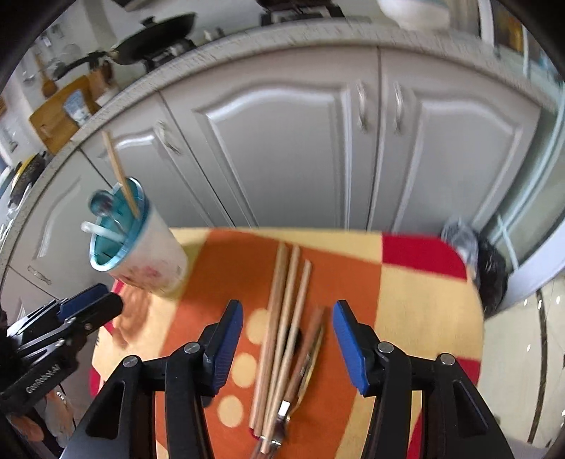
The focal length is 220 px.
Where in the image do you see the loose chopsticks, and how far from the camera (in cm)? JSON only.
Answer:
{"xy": [282, 339], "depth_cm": 22.7}

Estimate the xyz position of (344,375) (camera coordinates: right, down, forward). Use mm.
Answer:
(63, 131, 197)

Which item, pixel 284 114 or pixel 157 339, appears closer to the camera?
pixel 157 339

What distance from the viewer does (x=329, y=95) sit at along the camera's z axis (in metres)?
0.318

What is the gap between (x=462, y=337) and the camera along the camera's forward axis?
7.04 inches

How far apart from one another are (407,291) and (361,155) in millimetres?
327

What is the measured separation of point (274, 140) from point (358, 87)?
0.703ft

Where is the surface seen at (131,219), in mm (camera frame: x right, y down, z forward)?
(-221, -45, 256)

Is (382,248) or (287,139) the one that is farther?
(287,139)

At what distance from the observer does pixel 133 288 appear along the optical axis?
31.3cm

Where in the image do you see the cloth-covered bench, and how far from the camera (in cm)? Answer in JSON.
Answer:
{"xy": [423, 317], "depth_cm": 20.6}

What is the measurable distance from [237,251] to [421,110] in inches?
16.84

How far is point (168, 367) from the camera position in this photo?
0.198 ft

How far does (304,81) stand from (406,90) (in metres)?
0.190

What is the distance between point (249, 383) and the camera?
0.210 metres

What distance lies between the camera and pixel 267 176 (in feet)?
1.738

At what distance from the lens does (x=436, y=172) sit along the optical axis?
0.407 metres

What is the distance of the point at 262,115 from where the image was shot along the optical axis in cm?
37.8

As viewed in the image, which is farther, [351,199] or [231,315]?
[351,199]
